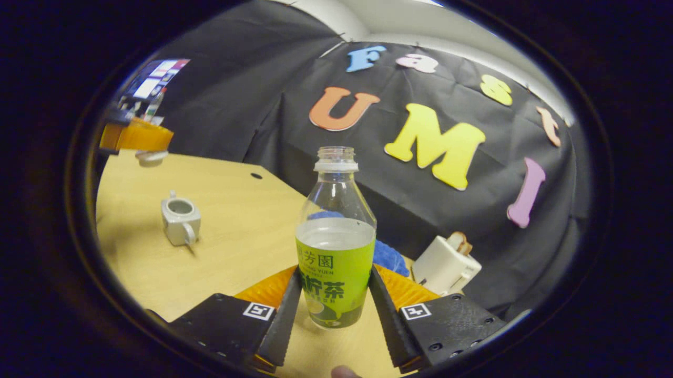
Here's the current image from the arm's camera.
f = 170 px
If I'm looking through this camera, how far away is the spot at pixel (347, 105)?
0.763 metres.
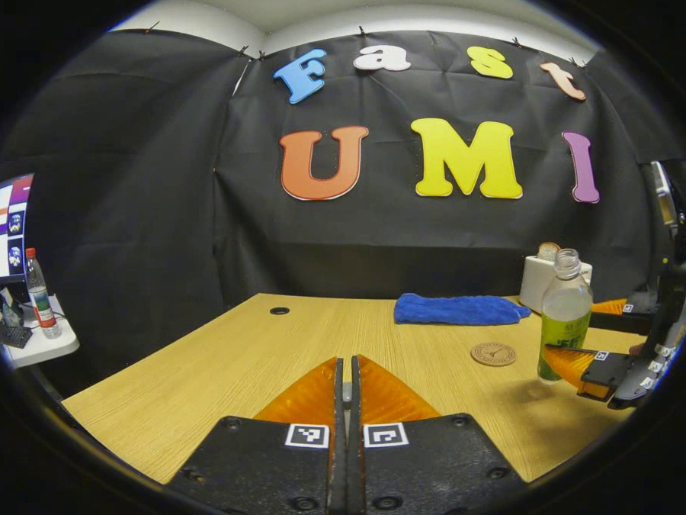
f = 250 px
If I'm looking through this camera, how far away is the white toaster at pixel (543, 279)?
0.450 metres.
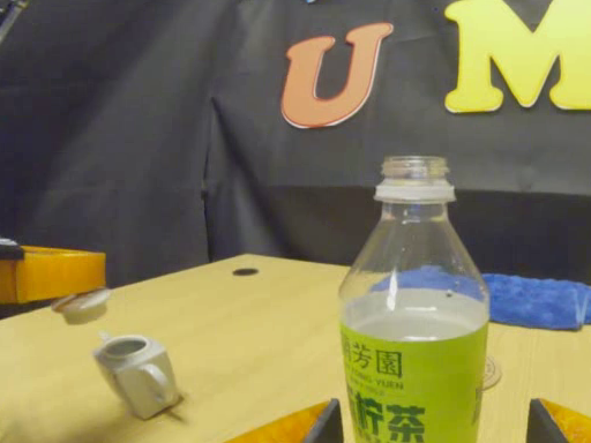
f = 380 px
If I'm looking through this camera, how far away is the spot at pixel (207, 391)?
0.318 metres.
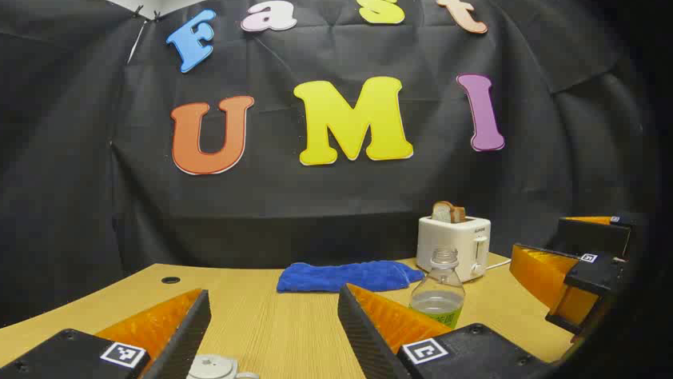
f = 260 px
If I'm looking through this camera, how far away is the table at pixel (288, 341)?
0.340 metres.
